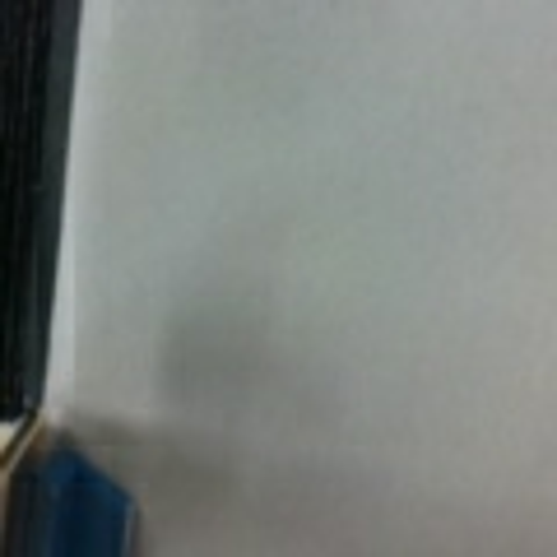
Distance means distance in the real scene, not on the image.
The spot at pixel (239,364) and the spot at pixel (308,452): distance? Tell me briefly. Somewhere around 1.6 cm.
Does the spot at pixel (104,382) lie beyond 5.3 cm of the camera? Yes
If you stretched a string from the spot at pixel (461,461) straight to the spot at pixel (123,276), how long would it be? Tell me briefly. Straight line: 5.3 cm.
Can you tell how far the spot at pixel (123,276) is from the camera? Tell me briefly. 10.1 cm from the camera.
